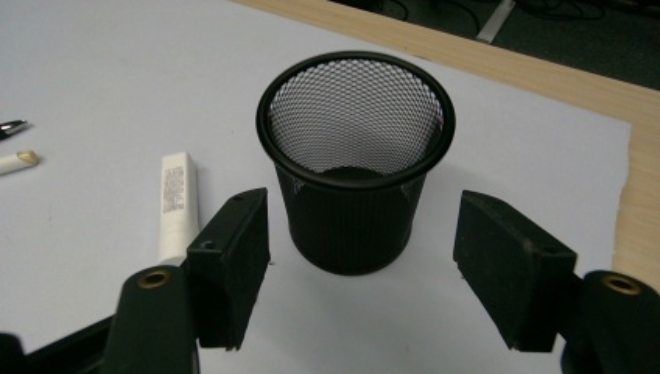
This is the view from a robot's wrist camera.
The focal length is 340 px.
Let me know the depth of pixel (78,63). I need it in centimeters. 35.1 centimeters
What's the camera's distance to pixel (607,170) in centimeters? 25.2 centimeters
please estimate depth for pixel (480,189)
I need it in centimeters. 24.7 centimeters
